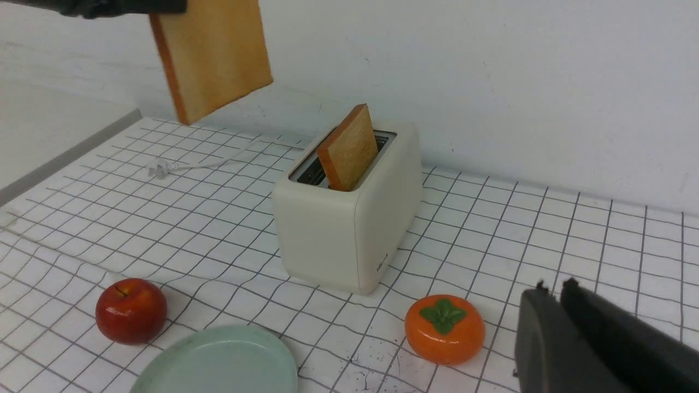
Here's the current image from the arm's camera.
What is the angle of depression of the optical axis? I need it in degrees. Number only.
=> 35
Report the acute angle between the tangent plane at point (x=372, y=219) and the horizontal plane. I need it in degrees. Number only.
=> 90
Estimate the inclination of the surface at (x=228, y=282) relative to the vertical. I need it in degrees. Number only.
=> 90
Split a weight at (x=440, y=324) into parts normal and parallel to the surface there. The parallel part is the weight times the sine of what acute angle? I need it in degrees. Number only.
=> 8
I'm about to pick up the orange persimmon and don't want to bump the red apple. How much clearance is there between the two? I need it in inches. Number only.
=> 12
